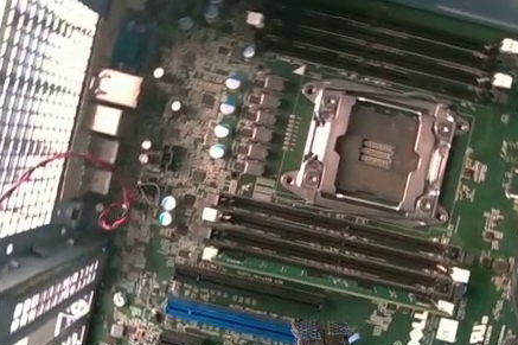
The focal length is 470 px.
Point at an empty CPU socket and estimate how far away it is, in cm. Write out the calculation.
Location: (376, 149)
Opposite edges: (308, 138), (445, 169)
Apparent size = √((445 - 308)² + (169 - 138)²) = 140 px
Physical size ≈ 8.4 cm
Distance from the camera = focal length · physical size / apparent size = 470 · 8.4 / 140 = 28.2 cm
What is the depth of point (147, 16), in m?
0.279
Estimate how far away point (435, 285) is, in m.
0.278
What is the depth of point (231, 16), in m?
0.281
